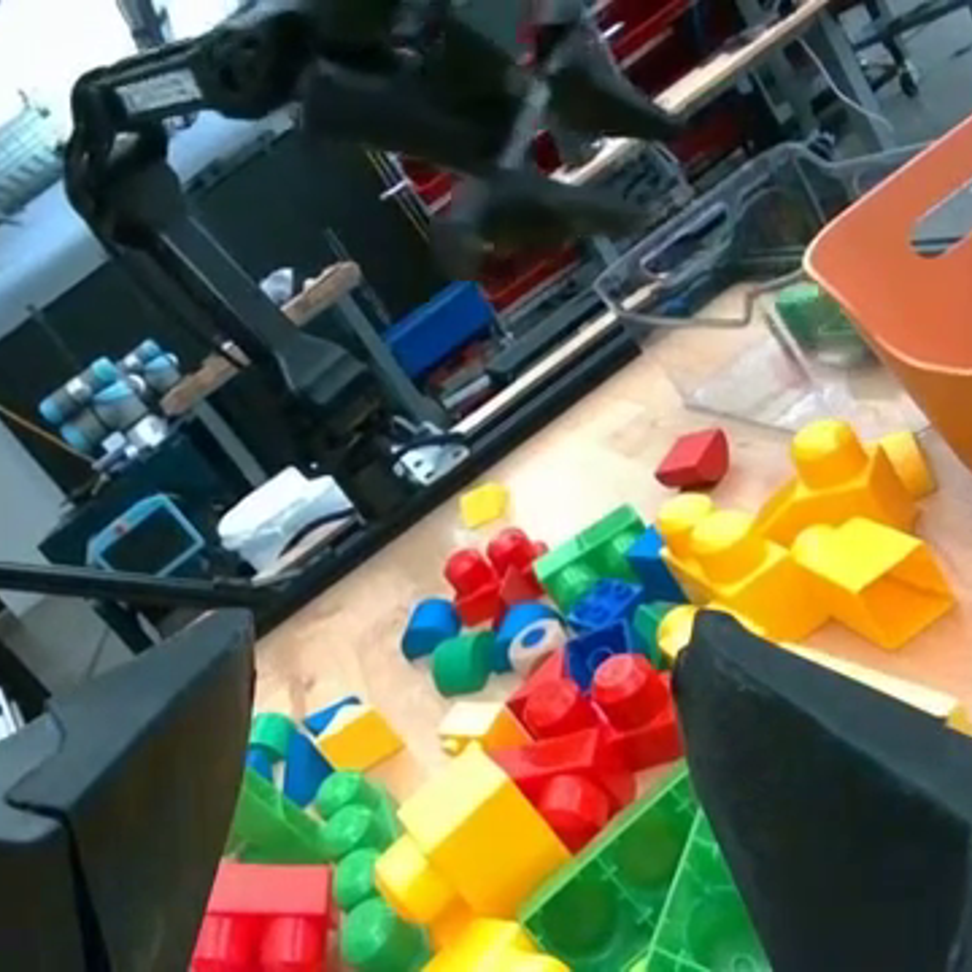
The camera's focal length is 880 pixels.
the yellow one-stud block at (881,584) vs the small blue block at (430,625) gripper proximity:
The yellow one-stud block
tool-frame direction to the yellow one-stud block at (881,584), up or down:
Down
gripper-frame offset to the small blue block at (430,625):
Right: 0.013 m / down: 0.215 m / forward: 0.387 m
